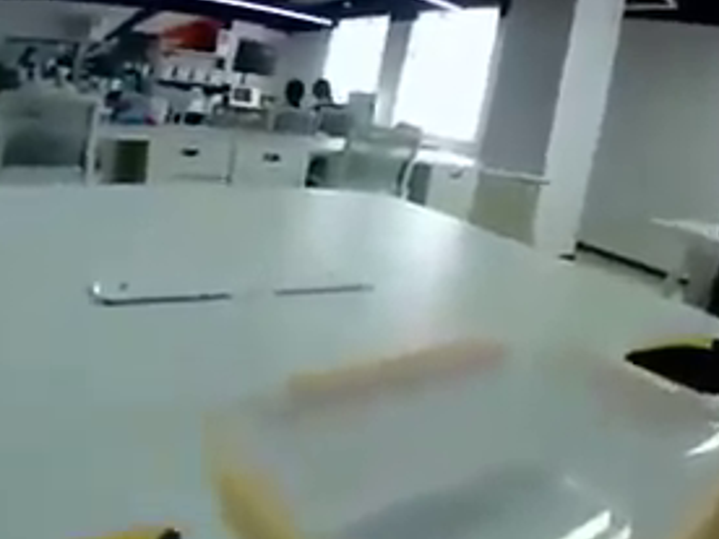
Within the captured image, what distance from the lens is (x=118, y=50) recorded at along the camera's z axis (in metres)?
5.705

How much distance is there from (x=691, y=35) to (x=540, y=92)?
172.6 cm

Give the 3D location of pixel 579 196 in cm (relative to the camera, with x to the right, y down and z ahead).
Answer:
(200.6, -68.8, 474.9)

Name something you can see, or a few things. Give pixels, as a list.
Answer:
- clear plastic storage box (467, 516)

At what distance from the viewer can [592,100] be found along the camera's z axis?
4.503 metres

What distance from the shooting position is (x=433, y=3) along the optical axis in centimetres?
566.4

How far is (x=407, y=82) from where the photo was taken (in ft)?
19.433

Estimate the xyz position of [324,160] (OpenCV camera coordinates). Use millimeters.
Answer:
(-204, -596, 2987)

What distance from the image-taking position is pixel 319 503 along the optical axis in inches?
9.92

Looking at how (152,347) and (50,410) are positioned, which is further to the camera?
(152,347)

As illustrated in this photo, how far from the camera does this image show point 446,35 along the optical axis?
5.621 m

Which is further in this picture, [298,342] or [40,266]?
[40,266]

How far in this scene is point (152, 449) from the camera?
0.271 m

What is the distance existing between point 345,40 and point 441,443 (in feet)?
21.166

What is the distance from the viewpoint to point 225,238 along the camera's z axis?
2.312 ft

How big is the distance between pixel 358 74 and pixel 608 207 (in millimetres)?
3152

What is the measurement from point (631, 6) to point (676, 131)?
1.449 m

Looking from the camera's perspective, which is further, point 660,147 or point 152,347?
point 660,147
